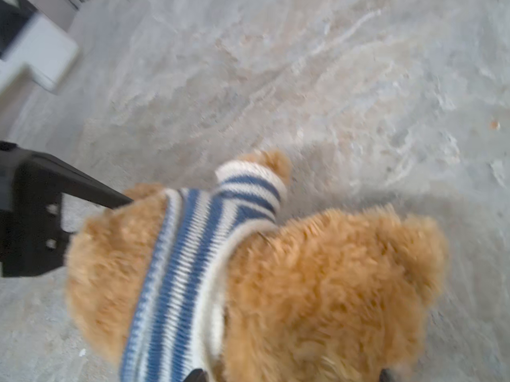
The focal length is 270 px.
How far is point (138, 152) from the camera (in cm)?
36.5
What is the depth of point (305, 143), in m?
0.279
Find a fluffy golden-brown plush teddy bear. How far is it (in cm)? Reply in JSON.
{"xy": [292, 307], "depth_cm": 12.5}
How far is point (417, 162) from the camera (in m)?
0.234
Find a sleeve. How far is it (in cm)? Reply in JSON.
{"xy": [249, 183], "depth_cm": 17.7}
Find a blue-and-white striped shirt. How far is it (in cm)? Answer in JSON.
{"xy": [177, 329], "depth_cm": 13.0}
